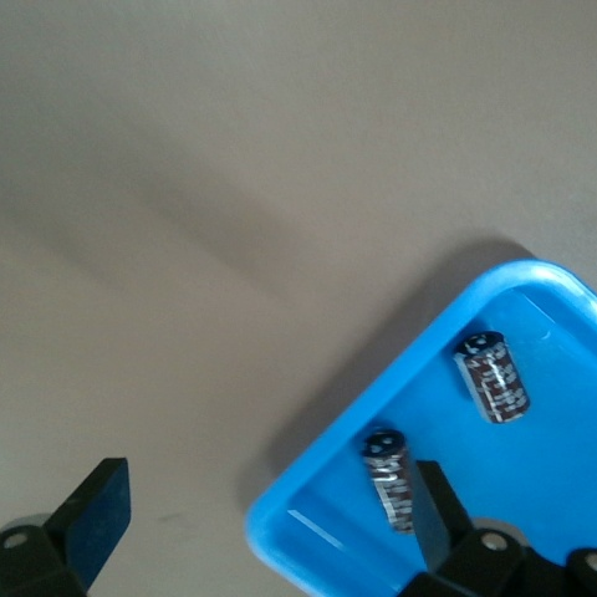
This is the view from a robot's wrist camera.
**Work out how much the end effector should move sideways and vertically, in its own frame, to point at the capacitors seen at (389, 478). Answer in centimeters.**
Right: 6.5 cm, down: 5.7 cm

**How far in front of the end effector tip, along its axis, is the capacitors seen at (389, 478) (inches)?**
Approximately 5.0 in

